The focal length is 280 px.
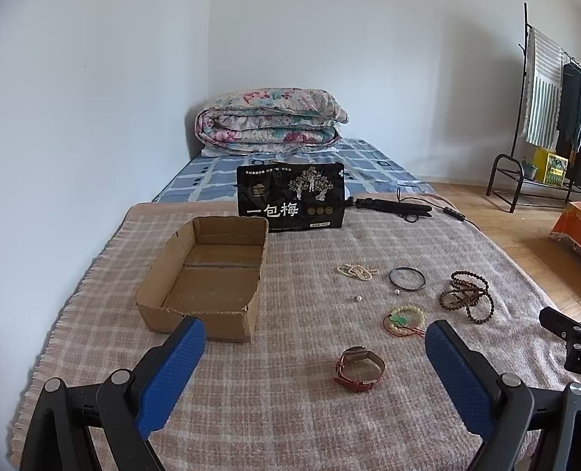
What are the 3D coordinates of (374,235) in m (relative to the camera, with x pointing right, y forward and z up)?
(0.189, 0.604, 0.002)

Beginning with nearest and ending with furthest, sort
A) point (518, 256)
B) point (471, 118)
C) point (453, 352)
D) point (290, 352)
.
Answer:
point (453, 352)
point (290, 352)
point (518, 256)
point (471, 118)

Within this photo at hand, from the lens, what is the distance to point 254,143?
1.290m

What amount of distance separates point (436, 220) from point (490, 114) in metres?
1.849

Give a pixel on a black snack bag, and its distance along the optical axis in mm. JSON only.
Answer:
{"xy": [291, 197], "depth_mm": 599}

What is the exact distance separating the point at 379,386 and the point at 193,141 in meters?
1.395

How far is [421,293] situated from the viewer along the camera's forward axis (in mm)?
432

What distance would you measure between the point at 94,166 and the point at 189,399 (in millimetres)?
545

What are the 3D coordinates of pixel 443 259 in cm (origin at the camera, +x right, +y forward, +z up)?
(31.9, 51.4, -4.9)

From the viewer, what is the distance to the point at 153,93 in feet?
2.557

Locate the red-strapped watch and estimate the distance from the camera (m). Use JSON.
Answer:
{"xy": [359, 368], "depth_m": 0.316}

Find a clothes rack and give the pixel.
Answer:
(561, 109)

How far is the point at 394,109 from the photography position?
1680 millimetres

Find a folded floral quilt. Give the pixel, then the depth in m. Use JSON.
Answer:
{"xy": [269, 117], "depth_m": 1.243}

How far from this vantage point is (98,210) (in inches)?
21.36

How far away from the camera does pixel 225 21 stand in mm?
1315

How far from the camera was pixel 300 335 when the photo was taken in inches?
14.42

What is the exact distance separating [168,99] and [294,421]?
1129mm

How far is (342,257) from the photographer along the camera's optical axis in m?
0.530

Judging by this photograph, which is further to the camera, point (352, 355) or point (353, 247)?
point (353, 247)

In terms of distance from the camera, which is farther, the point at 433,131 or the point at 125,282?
the point at 433,131
